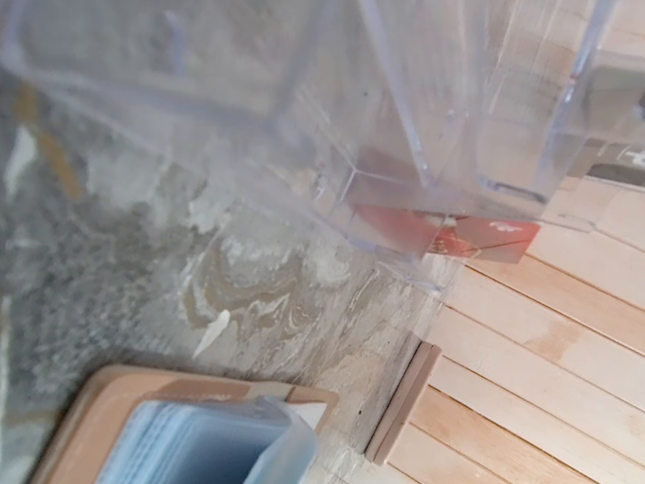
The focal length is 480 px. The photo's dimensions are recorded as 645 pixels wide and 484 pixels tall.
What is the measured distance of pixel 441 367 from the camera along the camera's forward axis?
75.4 centimetres

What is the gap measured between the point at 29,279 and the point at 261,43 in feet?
0.166

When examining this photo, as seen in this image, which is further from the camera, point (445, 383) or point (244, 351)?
point (445, 383)

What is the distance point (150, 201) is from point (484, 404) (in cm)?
75.1

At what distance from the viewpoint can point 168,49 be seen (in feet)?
0.227

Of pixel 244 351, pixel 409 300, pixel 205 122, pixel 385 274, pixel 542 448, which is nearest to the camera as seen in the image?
pixel 205 122

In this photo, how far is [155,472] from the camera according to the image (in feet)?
0.312

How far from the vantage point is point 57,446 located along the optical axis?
7.7 cm

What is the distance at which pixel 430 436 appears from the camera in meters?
0.741

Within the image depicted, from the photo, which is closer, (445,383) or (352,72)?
(352,72)

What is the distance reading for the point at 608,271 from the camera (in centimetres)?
71.5

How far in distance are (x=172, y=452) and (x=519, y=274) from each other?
2.409 ft

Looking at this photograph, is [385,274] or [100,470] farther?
[385,274]

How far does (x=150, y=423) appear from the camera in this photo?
0.300 ft

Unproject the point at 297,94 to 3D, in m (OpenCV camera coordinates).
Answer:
(-0.005, -0.027, 0.103)

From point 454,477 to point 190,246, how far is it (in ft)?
2.486

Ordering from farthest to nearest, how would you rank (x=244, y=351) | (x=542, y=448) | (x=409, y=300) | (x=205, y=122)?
(x=542, y=448) → (x=409, y=300) → (x=244, y=351) → (x=205, y=122)

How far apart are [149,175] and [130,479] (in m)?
0.057

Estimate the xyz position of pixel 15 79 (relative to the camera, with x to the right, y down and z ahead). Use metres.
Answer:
(-0.032, -0.015, 0.053)

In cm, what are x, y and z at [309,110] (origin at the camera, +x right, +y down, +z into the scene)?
(-0.3, -2.6, 11.0)

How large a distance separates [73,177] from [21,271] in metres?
0.013

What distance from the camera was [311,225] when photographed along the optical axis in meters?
0.136

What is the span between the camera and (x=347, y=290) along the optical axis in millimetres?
198
